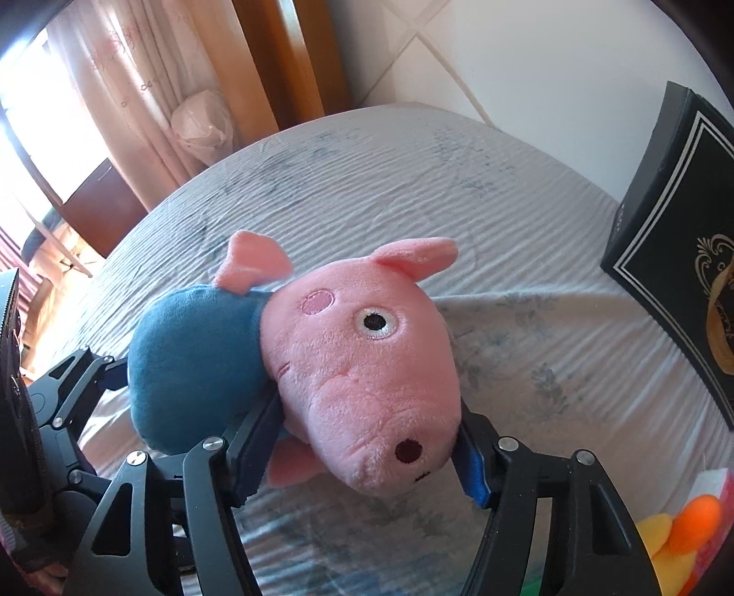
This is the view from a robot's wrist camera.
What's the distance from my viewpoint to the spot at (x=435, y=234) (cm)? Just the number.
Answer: 21.6
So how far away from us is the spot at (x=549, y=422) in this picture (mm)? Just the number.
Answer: 138
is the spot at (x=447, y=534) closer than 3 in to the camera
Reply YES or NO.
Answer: NO
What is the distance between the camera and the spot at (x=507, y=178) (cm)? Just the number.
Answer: 23.9
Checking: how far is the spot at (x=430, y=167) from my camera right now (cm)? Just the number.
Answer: 26.0
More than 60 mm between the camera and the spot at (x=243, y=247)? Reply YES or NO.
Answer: YES
